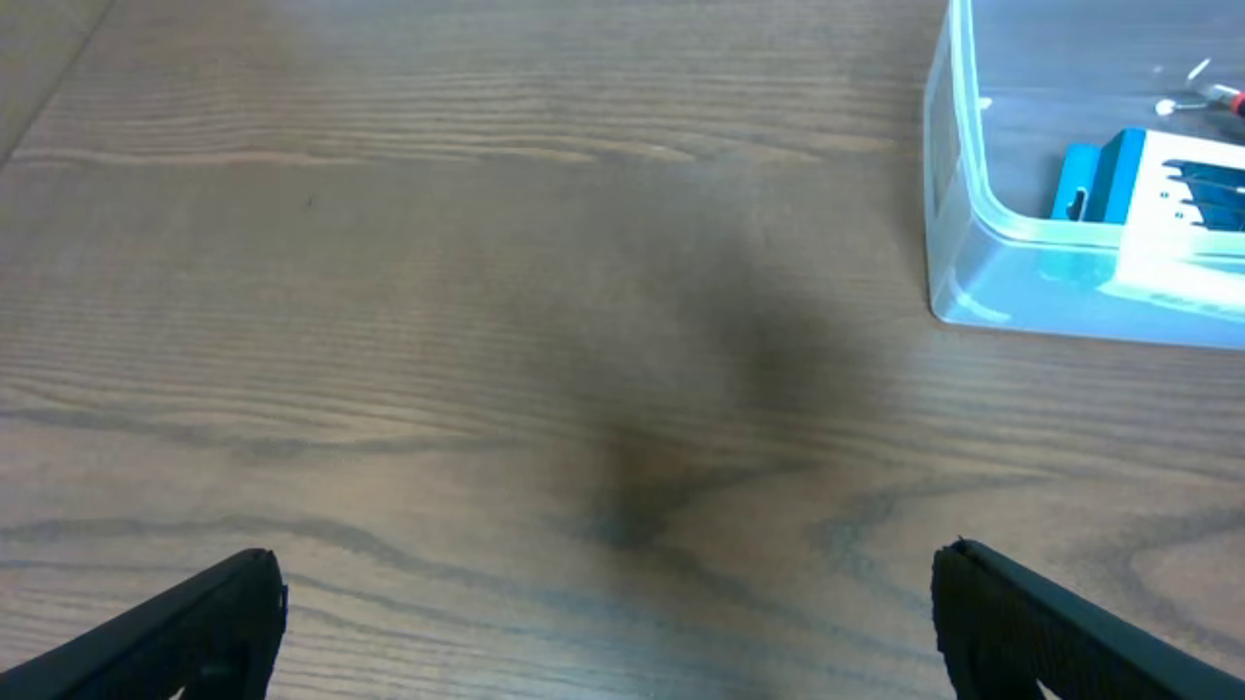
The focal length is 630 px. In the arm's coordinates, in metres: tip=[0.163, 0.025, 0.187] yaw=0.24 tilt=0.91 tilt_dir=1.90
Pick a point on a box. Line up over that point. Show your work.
Box: pixel (1168, 195)
Where the gripper would land: (679, 628)
Offset right in the image ≈ 0.246 m
Offset up in the image ≈ 0.191 m
Image right, in the arm's axes = (cos(yaw), sin(yaw)) = (cos(0.24), sin(0.24)) = (0.971, 0.238)
Image up, in the arm's axes = (-sin(yaw), cos(yaw)) = (-0.238, 0.971)
Move = offset right × image right + offset up × image up = 0.246 × (0.971, 0.238) + 0.191 × (-0.238, 0.971) = (0.193, 0.244) m
New position = tip + move = (0.163, 0.025) + (0.193, 0.244) = (0.356, 0.269) m
Length of the move = √(0.193² + 0.244²) = 0.311 m
Lined up before the move (within 0.02 m)? 0.311 ≥ 0.02, so no
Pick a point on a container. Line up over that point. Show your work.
Container: pixel (956, 195)
Where the gripper would land: (679, 628)
Offset right in the image ≈ 0.126 m
Offset up in the image ≈ 0.165 m
Image right, in the arm's axes = (cos(yaw), sin(yaw)) = (cos(0.24), sin(0.24)) = (0.971, 0.238)
Image up, in the arm's axes = (-sin(yaw), cos(yaw)) = (-0.238, 0.971)
Move = offset right × image right + offset up × image up = 0.126 × (0.971, 0.238) + 0.165 × (-0.238, 0.971) = (0.083, 0.190) m
New position = tip + move = (0.163, 0.025) + (0.083, 0.190) = (0.246, 0.215) m
Length of the move = √(0.083² + 0.190²) = 0.207 m
Lined up before the move (within 0.02 m)? 0.207 ≥ 0.02, so no
